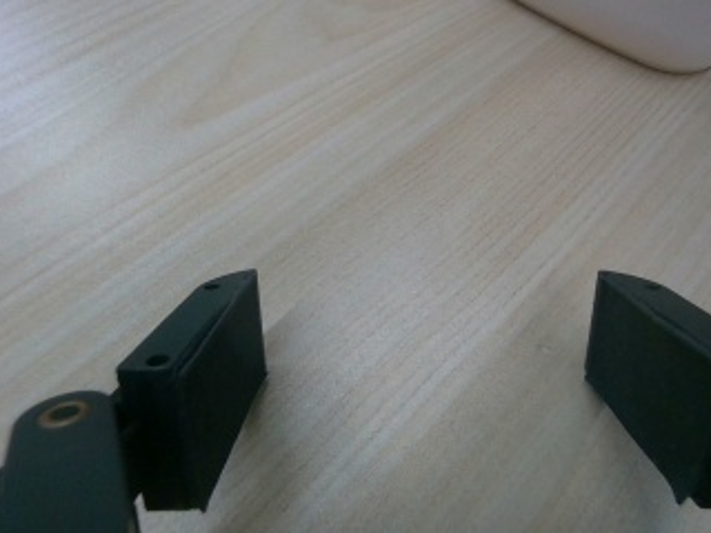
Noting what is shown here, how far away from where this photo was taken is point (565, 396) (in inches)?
3.99

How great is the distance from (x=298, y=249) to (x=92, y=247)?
0.169 feet

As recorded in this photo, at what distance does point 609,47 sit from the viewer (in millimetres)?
160

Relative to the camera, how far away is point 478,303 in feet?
0.373

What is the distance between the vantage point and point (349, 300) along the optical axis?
115 mm

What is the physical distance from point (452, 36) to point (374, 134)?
2.16 inches

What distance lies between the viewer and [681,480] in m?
0.062

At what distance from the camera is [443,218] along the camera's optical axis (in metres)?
0.127

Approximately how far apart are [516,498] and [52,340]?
4.14 inches

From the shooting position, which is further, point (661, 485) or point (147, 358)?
point (661, 485)

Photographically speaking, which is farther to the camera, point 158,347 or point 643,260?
point 643,260

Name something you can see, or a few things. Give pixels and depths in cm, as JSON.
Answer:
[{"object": "desk", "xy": [363, 167], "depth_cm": 13.6}, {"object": "bin", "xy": [663, 27], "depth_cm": 14.9}]

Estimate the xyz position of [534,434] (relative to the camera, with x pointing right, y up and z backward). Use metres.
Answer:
(0.037, -0.035, -0.098)

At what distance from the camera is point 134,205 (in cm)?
13.1

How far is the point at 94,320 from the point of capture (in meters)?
0.114

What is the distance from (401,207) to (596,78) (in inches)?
3.36

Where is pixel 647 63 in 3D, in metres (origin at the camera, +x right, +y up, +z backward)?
(0.099, 0.069, -0.155)

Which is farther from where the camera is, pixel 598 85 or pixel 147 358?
pixel 598 85
